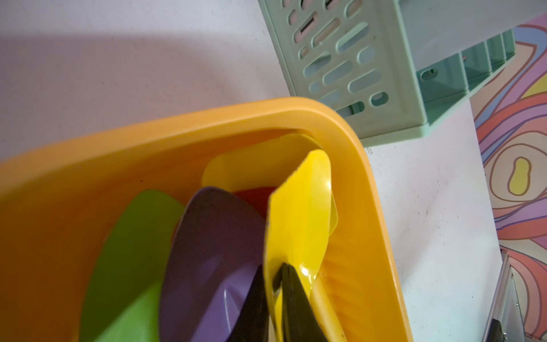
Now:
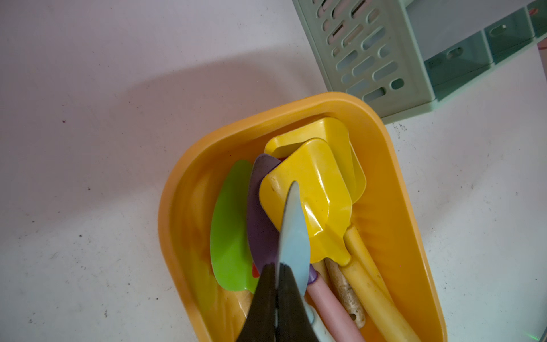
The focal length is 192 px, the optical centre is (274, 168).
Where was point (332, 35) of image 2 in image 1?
[299, 31]
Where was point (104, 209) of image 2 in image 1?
out of view
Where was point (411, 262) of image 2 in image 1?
[389, 323]
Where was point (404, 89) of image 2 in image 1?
[389, 107]
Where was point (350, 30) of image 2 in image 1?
[323, 25]
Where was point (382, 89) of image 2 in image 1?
[360, 104]
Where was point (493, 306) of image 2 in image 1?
[444, 332]
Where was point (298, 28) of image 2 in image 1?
[258, 18]
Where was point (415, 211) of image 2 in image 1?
hidden
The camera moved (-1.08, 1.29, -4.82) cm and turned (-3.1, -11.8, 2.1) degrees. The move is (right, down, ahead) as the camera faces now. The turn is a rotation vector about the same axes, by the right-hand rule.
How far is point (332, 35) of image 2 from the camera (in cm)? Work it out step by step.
Match in image 1: (299, 31)
Lens distortion: small, but non-square pixels can throw off triangulation
Depth by eye ≈ 17.6 cm
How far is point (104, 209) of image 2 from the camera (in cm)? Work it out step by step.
Match in image 1: out of view, so can't triangulate
Depth by eye ≈ 13.9 cm
